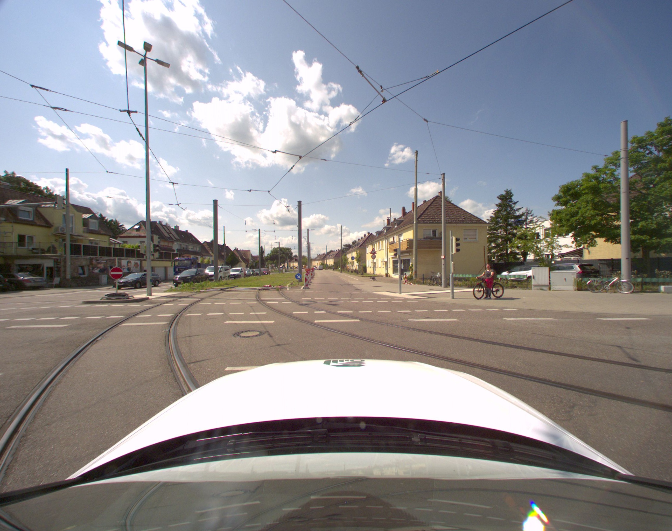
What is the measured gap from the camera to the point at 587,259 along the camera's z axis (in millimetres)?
20481

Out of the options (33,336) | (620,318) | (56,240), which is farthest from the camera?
(56,240)

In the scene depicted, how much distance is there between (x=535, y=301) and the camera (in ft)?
36.5

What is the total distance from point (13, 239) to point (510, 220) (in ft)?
207

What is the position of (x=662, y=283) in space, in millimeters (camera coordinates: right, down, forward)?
(17858, 1057, 13972)

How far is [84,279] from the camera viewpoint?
994 inches

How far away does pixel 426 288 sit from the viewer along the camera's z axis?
1848cm

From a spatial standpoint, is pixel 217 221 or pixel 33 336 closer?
pixel 33 336

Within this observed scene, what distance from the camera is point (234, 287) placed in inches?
836

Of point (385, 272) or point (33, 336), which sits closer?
point (33, 336)

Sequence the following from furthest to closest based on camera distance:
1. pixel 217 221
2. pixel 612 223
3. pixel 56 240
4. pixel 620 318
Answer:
1. pixel 56 240
2. pixel 217 221
3. pixel 612 223
4. pixel 620 318

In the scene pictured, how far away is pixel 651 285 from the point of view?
1383 cm

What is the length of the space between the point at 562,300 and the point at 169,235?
6400 cm

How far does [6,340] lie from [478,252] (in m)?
32.7

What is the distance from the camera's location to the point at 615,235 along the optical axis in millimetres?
15276

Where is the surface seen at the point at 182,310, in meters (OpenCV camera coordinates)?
(-5.96, 1.73, 9.45)

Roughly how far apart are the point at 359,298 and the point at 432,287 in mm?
8145

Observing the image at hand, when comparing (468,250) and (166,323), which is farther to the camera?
(468,250)

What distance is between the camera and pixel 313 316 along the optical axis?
26.1ft

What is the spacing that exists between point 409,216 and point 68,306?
34356 millimetres

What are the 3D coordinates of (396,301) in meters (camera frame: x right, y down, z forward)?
(2.67, 1.76, 12.06)

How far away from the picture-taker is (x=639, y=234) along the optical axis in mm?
15016

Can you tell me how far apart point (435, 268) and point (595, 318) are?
2076 centimetres
